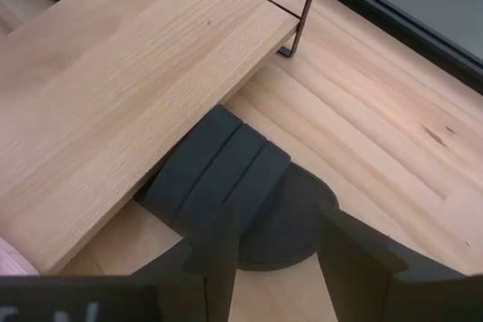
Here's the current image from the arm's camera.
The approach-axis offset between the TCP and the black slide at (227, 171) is 10 cm.
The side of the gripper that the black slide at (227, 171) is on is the left.
